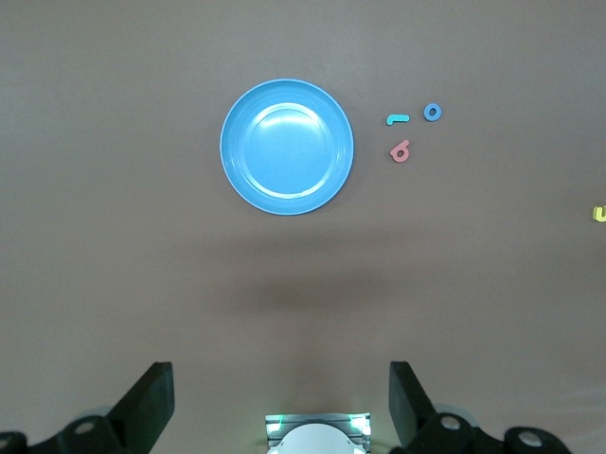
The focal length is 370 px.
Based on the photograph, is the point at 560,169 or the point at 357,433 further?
the point at 357,433

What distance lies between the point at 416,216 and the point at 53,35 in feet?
1.993

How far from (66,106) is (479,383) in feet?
2.718

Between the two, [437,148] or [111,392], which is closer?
[437,148]

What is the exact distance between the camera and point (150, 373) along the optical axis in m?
0.137

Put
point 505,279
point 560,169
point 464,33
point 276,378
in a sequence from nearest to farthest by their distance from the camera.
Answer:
point 464,33 → point 560,169 → point 505,279 → point 276,378

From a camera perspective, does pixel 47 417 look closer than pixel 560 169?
No

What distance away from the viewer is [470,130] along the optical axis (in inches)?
21.86

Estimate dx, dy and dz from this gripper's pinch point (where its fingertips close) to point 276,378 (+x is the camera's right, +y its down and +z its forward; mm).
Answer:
(-42, 204, 495)

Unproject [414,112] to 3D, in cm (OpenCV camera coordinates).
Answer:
(16.3, -17.9, 55.1)

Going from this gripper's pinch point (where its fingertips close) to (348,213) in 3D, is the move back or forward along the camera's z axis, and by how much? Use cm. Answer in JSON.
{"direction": "forward", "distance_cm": 42.3}

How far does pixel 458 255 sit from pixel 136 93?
22.28 inches

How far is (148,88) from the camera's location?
548mm

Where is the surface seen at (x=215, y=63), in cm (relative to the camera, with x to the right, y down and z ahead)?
(-13.4, -24.7, 53.8)

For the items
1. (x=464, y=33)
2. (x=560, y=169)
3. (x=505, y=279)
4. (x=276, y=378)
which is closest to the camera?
(x=464, y=33)

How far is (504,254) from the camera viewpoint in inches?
23.57

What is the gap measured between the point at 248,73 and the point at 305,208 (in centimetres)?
21.8

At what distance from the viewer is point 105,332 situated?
64.4cm

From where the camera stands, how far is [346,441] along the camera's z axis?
2.201 ft

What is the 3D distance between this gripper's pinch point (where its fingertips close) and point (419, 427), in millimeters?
69

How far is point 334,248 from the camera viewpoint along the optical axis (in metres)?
0.601

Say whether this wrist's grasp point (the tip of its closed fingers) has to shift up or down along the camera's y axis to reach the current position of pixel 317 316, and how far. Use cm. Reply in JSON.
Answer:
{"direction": "down", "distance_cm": 8.4}

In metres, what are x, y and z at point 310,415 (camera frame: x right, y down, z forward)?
(0.008, 0.343, 0.677)

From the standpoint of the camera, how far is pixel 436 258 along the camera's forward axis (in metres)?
0.602

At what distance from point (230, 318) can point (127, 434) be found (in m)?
0.532

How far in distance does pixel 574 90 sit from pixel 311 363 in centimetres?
60.0

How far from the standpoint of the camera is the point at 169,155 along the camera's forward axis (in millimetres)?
571
